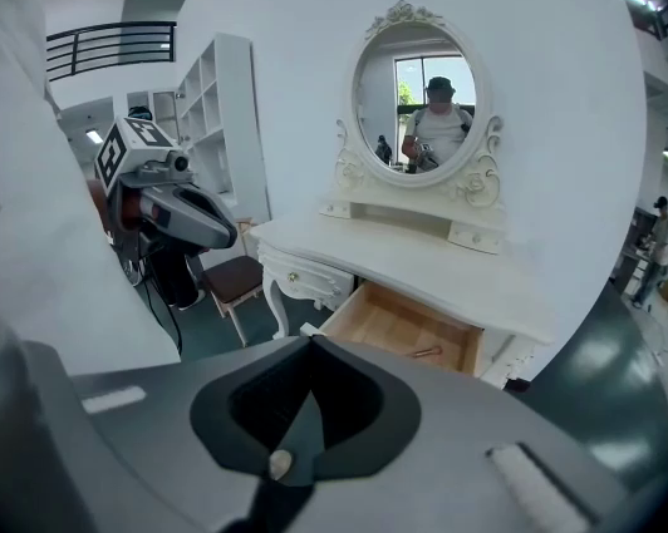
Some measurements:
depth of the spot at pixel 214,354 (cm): 103.3
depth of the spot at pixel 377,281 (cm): 47.8
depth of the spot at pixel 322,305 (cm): 138.3
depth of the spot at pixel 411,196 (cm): 68.6
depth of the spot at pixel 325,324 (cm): 41.1
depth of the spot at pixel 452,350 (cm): 42.0
